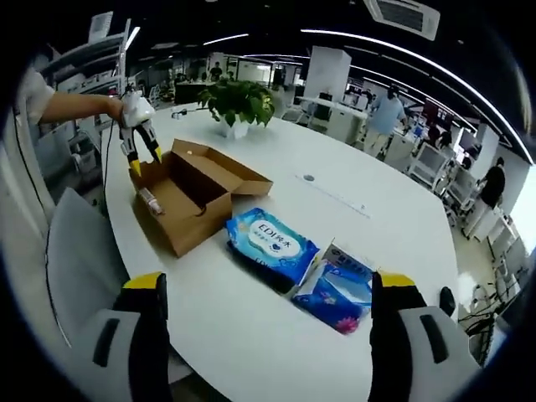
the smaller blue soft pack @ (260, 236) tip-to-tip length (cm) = 17.5
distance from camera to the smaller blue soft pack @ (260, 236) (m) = 0.332
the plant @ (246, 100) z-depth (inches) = 26.6
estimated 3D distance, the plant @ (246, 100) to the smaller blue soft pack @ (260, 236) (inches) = 24.0
